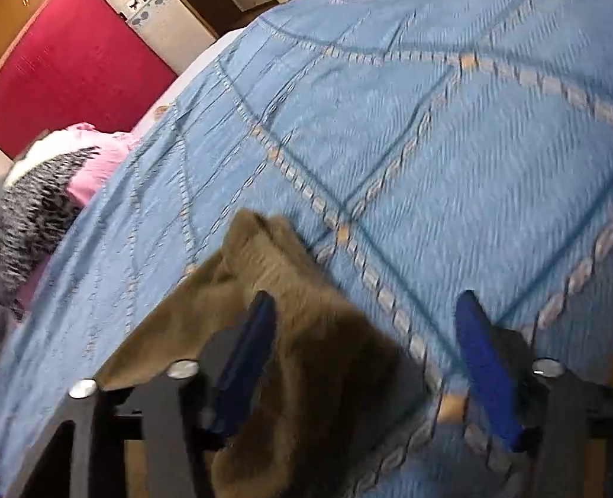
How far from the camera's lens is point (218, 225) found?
1.136ft

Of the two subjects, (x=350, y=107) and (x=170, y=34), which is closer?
(x=350, y=107)

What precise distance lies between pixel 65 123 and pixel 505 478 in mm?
4063

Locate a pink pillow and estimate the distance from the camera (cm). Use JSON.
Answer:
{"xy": [100, 168], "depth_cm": 133.6}

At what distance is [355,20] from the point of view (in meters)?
0.401

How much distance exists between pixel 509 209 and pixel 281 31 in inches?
24.06

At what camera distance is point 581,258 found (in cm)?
10.3

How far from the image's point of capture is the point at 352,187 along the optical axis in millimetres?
224

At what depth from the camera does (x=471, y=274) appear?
0.139 metres

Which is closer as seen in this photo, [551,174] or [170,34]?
[551,174]

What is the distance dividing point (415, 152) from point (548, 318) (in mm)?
123

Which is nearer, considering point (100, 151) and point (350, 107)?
point (350, 107)

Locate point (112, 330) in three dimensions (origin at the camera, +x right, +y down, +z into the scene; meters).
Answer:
(-0.265, 0.115, 0.436)

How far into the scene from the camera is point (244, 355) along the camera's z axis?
93mm

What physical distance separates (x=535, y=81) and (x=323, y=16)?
1.556ft

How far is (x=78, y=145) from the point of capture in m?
1.854

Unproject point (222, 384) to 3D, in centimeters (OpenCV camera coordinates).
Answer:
(-2.1, 3.2, 8.1)

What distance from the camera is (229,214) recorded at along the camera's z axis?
1.080ft
